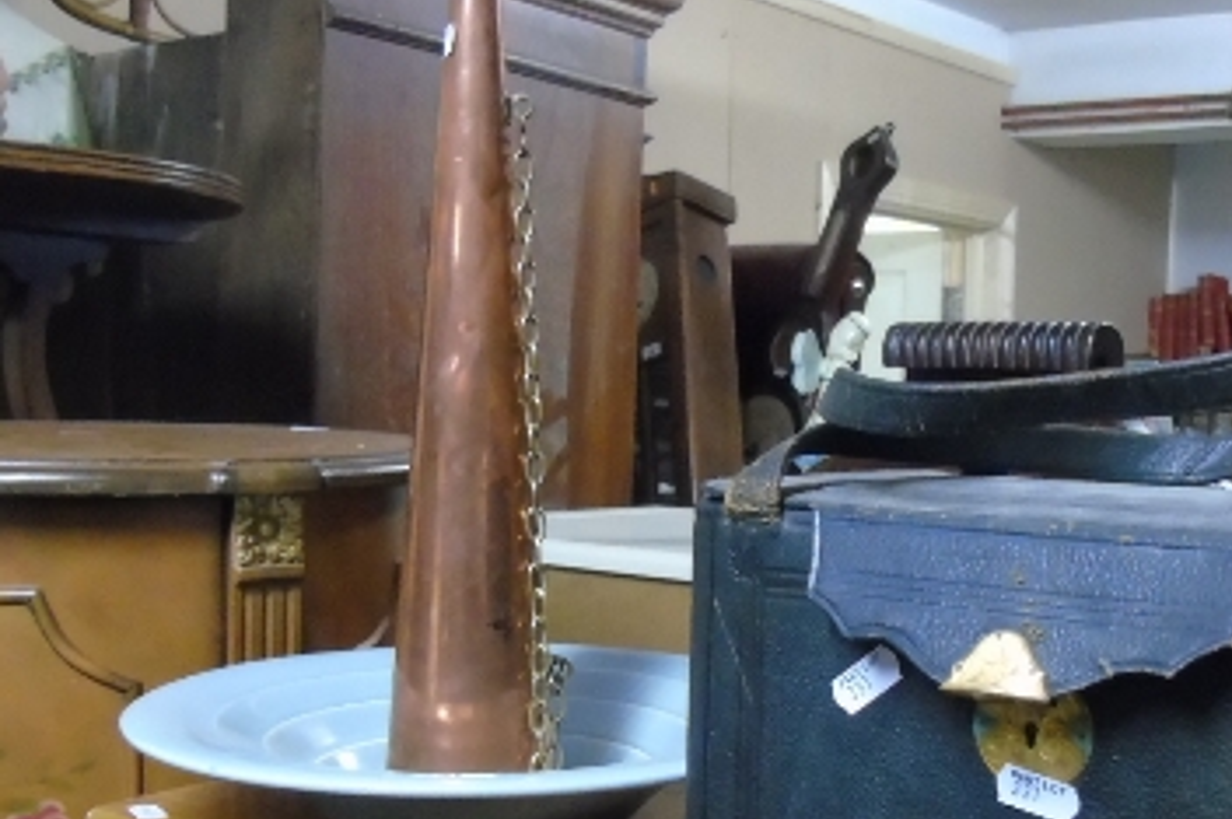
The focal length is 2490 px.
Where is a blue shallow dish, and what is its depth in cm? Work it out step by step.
Pixel: (425, 806)
Edges: (124, 729), (684, 764)
Span in the image = sqrt((684 - 124)^2 + (764 - 729)^2) = 561 px
True span: about 23.3 cm
Depth = focal length * true span / span in the image = 2490 * 23.3 / 561 = 103.4 cm
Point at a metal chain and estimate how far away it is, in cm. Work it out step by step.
Pixel: (533, 432)
Edges: (519, 96), (547, 768)
Span in the image = sqrt((547 - 519)^2 + (768 - 96)^2) = 673 px
True span: about 27.4 cm
Depth = focal length * true span / span in the image = 2490 * 27.4 / 673 = 101.4 cm
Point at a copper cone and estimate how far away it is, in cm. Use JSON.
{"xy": [467, 435], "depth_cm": 98.8}
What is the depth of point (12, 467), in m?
1.179
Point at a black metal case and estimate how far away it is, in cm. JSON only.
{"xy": [1149, 768], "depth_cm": 82.4}
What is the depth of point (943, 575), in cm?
85.8
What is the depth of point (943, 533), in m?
0.862
